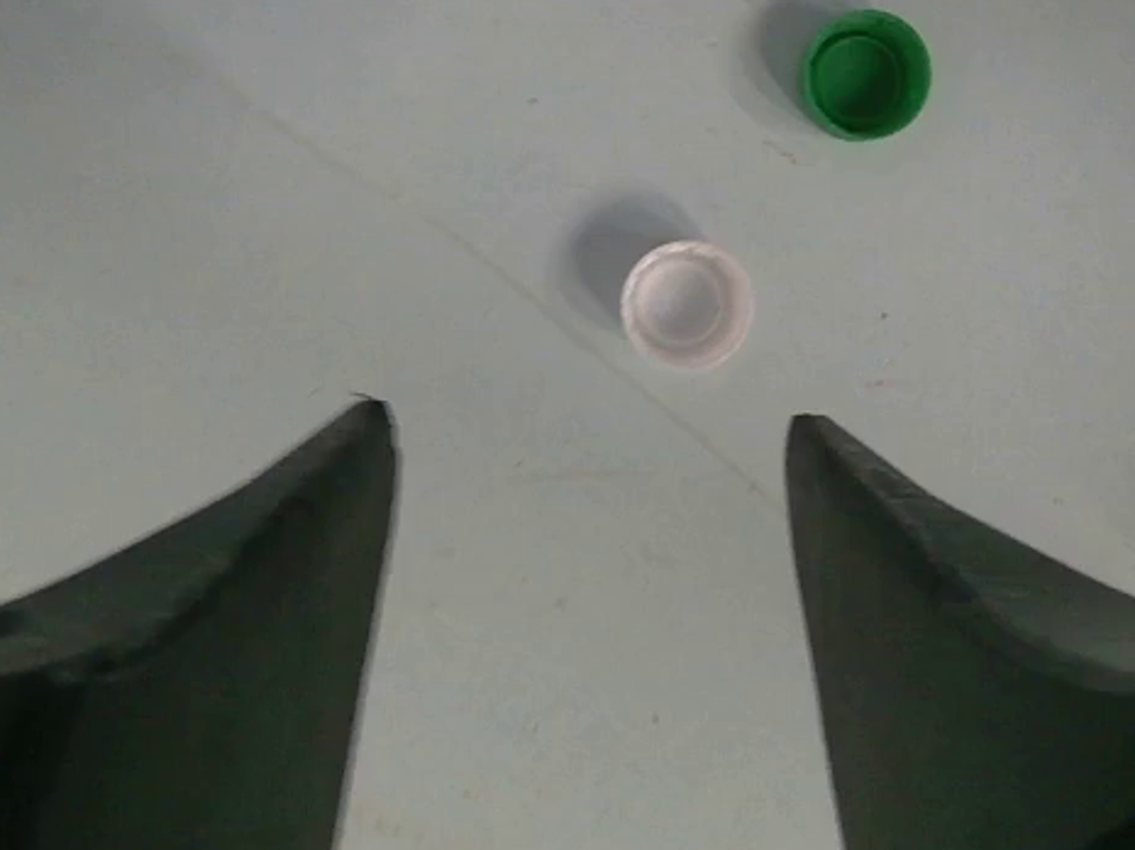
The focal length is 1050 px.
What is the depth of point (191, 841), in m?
0.085
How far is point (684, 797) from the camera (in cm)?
27.0
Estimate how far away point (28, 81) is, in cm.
24.6
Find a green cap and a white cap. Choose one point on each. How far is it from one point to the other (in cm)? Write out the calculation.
Green cap: at (867, 72), depth ≈ 25.3 cm
White cap: at (687, 299), depth ≈ 25.6 cm
Gap across the image ≈ 7.0 cm
Depth gap = 25.6 − 25.3 = 0.3 cm
Total distance = √(gap across the image² + depth gap²) = √(7.0² + 0.3²) = 7.0 cm
